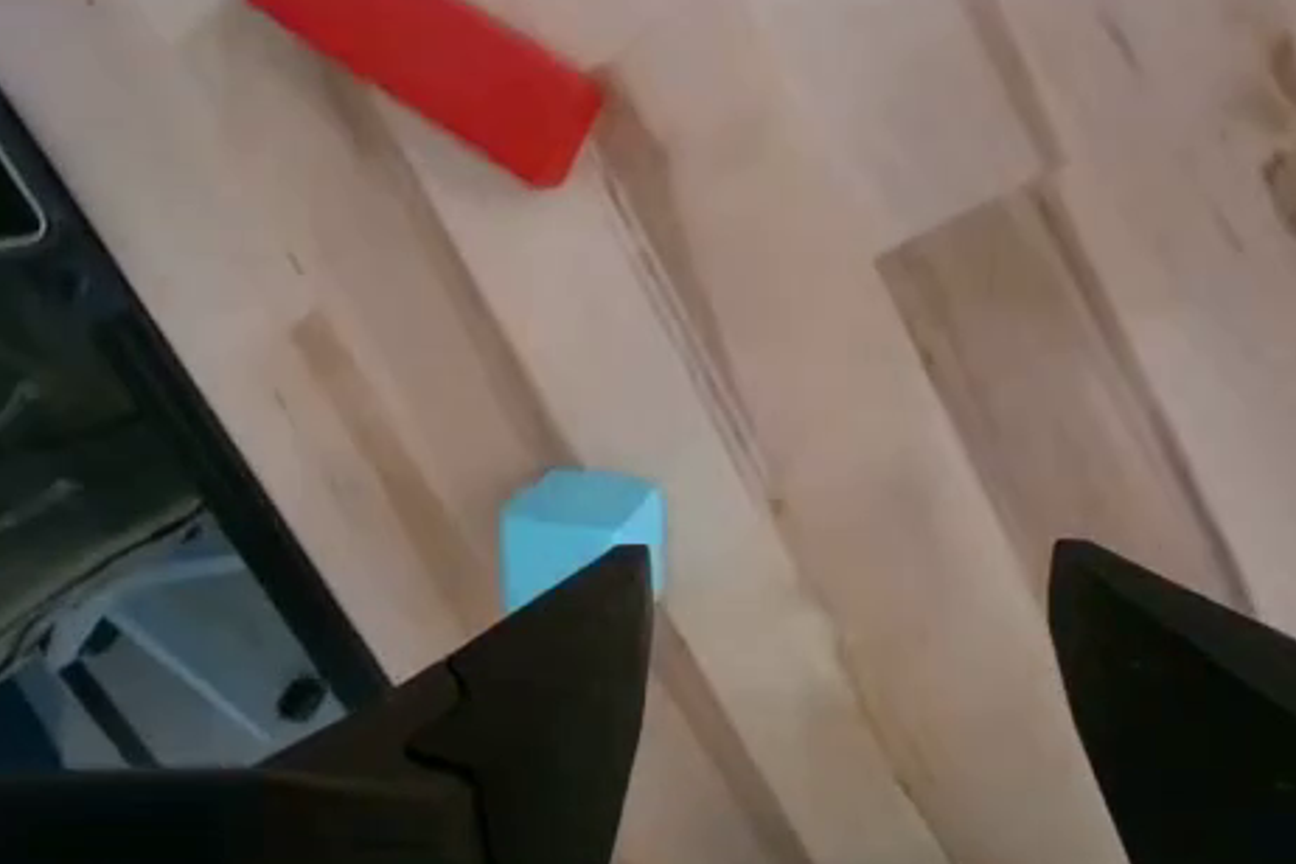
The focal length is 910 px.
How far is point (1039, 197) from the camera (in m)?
0.185
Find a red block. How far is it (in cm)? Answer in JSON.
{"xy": [461, 68], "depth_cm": 19.2}
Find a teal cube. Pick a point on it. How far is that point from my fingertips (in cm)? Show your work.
Where the fingertips would meet: pixel (862, 579), depth ≈ 10.9 cm
Teal cube: pixel (579, 514), depth ≈ 20.6 cm
Forward = object depth − fingertip depth = 20.6 − 10.9 = 9.7 cm
Right of the fingertips ≈ -5.5 cm
Down from the fingertips ≈ 0.2 cm
Distance = √(forward² + right² + down²) = √(9.7² + (-5.5)² + 0.2²) = 11.2 cm
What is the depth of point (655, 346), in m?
0.214
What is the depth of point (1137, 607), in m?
0.085
